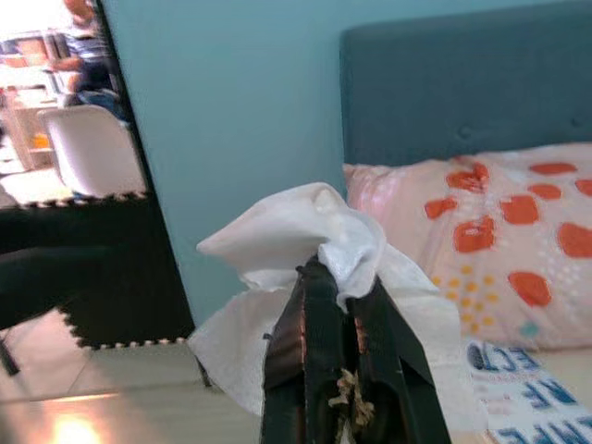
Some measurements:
The camera is separated from the crumpled white tissue at pixel (297, 250) by 4 inches.
In camera coordinates, point (407, 377) has a depth of 3 inches.
Measured from the camera, point (427, 232) is 24 inches away.
In this image, the depth of point (365, 205) is roughly 28 inches.
The distance between the lens and point (55, 108) is 45 inches.
Going straight from the crumpled white tissue at pixel (297, 250) to point (407, 377) covers 2 inches.
Measured from the camera, point (222, 315) is 5 inches away.
Point (222, 315) and point (365, 27) sit about 32 inches from each other.
